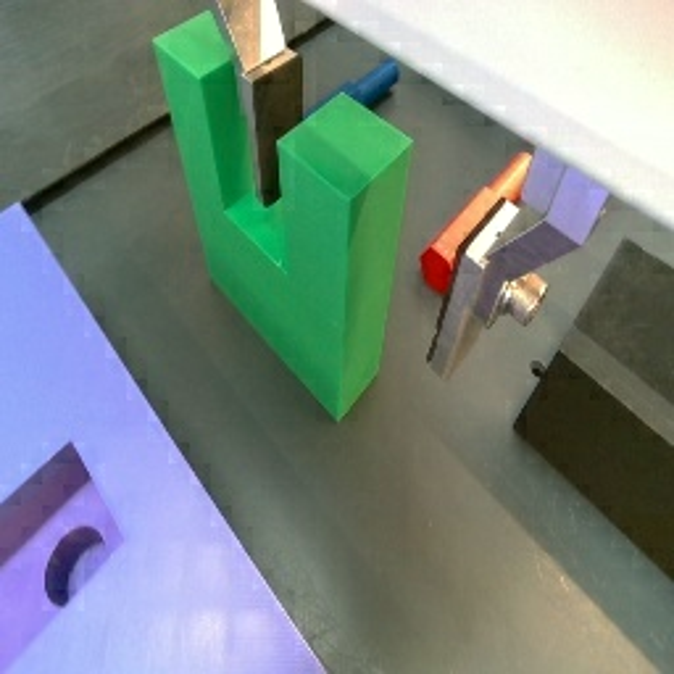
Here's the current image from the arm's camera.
Input: What is the distance between the camera and the point at (404, 122) in centimetres? Number only.
Output: 30.3
Input: What is the distance between the camera and the point at (375, 138) in centimetres? Number only.
Output: 12.7
Input: What is the distance between the camera and the point at (504, 598) in centimetres? Number only.
Output: 16.1
Input: What is the distance between the camera and the point at (56, 209) in centimetres? Number only.
Output: 25.7
Input: What is the distance between the camera and the point at (267, 154) in centimetres? Number only.
Output: 16.4
